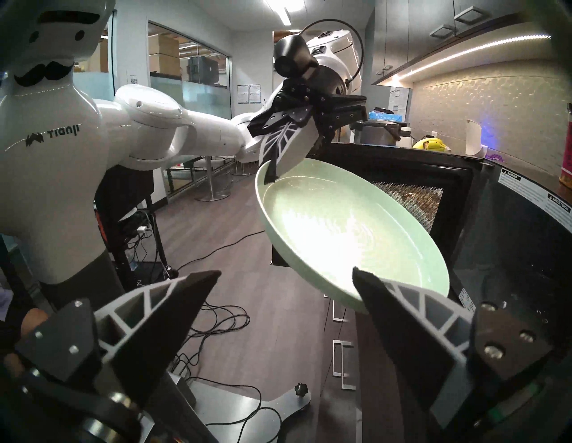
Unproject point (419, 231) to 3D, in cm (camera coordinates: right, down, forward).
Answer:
(13.6, 1.5, 20.6)

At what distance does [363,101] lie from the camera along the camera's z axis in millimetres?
206

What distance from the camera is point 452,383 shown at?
4.5 centimetres

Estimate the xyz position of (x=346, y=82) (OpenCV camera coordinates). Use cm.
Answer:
(8.2, -17.5, 26.7)

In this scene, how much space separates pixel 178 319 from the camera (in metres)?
0.078

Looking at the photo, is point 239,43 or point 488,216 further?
point 239,43

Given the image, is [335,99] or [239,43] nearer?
[335,99]

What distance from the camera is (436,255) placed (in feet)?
0.570

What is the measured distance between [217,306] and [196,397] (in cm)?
64.1

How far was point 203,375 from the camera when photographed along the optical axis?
3.347 feet

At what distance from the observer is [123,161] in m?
0.322

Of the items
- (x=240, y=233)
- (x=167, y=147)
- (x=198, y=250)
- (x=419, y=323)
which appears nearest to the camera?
(x=419, y=323)

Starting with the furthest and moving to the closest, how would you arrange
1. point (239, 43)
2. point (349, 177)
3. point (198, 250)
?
1. point (239, 43)
2. point (198, 250)
3. point (349, 177)

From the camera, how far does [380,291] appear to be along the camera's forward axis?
8.6cm

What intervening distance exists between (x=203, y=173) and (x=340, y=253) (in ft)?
14.172

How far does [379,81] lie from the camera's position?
1495 millimetres

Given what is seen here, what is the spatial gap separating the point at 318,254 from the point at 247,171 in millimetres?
4749

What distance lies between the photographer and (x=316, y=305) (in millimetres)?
1482

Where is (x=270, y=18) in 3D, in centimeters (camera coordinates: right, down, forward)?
(-23.1, -378.1, 361.5)

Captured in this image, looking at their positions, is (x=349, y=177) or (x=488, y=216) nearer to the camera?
(x=349, y=177)

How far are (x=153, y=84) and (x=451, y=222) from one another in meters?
3.526

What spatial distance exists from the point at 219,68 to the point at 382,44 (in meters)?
4.061

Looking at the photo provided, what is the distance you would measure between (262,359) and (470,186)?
122.6 centimetres
